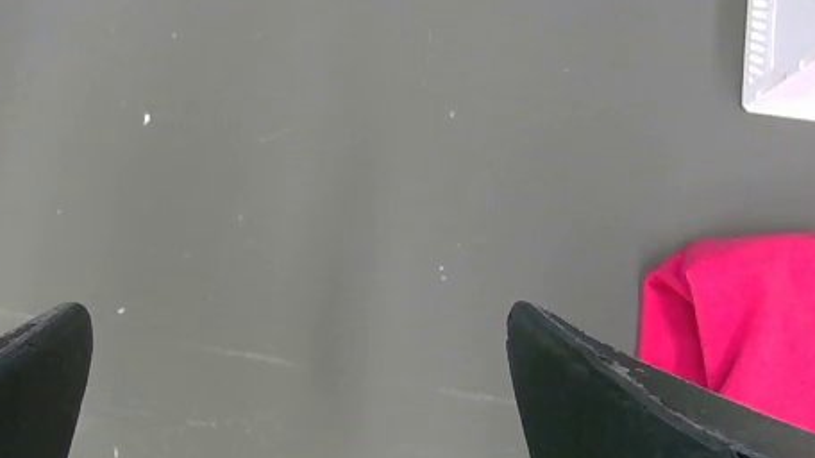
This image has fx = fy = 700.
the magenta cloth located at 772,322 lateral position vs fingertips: right by 205 millimetres
